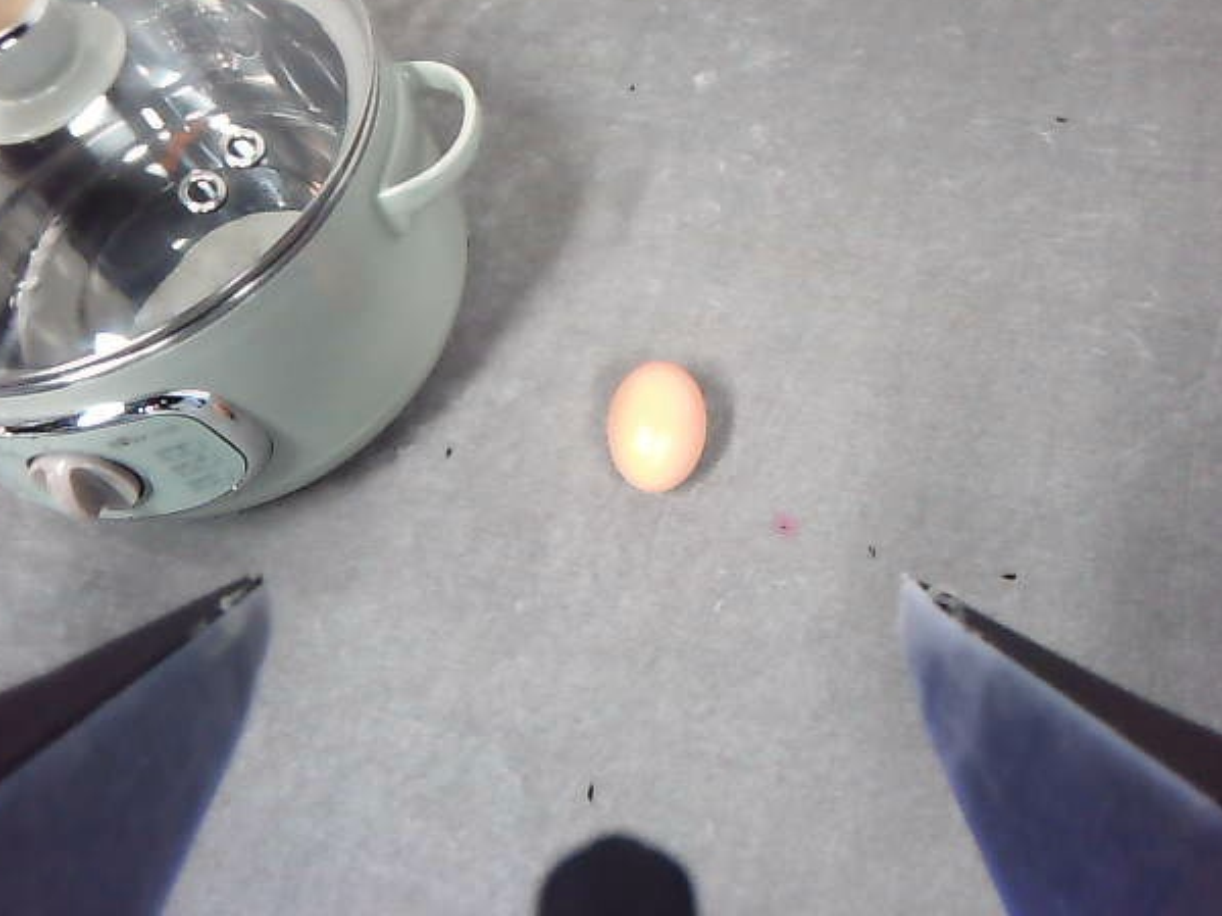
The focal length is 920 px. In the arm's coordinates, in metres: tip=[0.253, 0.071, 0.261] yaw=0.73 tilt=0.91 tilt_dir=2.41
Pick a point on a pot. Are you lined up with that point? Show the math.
Pot: at (207, 233)
Going straight down, the gripper lands at: (689, 827)
Error right in the image: about -0.245 m
Error up in the image: about 0.290 m
Image right, in the arm's axes = (cos(yaw), sin(yaw)) = (cos(0.73), sin(0.73)) = (0.745, 0.667)
Image up, in the arm's axes = (-sin(yaw), cos(yaw)) = (-0.667, 0.745)
Move = error right * image right + error up * image up = -0.245 * (0.745, 0.667) + 0.290 * (-0.667, 0.745) = (-0.376, 0.053) m
New position = tip + move = (0.253, 0.071) + (-0.376, 0.053) = (-0.123, 0.124) m
Length of the move = sqrt((-0.376)^2 + 0.053^2) = 0.380 m
Lined up (within 0.02 m)? 0.380 >= 0.02, so no
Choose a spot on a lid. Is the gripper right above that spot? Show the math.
Lid: at (162, 98)
Going straight down, the gripper lands at: (689, 827)
Error right in the image: about -0.231 m
Error up in the image: about 0.304 m
Image right, in the arm's axes = (cos(yaw), sin(yaw)) = (cos(0.73), sin(0.73)) = (0.745, 0.667)
Image up, in the arm's axes = (-sin(yaw), cos(yaw)) = (-0.667, 0.745)
Move = error right * image right + error up * image up = -0.231 * (0.745, 0.667) + 0.304 * (-0.667, 0.745) = (-0.375, 0.072) m
New position = tip + move = (0.253, 0.071) + (-0.375, 0.072) = (-0.122, 0.143) m
Length of the move = sqrt((-0.375)^2 + 0.072^2) = 0.382 m
Lined up (within 0.02 m)? 0.382 >= 0.02, so no
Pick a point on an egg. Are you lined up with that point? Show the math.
Egg: at (659, 411)
Going straight down, the gripper lands at: (689, 827)
Error right in the image: about -0.004 m
Error up in the image: about 0.155 m
Image right, in the arm's axes = (cos(yaw), sin(yaw)) = (cos(0.73), sin(0.73)) = (0.745, 0.667)
Image up, in the arm's axes = (-sin(yaw), cos(yaw)) = (-0.667, 0.745)
Move = error right * image right + error up * image up = -0.004 * (0.745, 0.667) + 0.155 * (-0.667, 0.745) = (-0.106, 0.113) m
New position = tip + move = (0.253, 0.071) + (-0.106, 0.113) = (0.147, 0.184) m
Length of the move = sqrt((-0.106)^2 + 0.113^2) = 0.155 m
Lined up (within 0.02 m)? 0.155 >= 0.02, so no
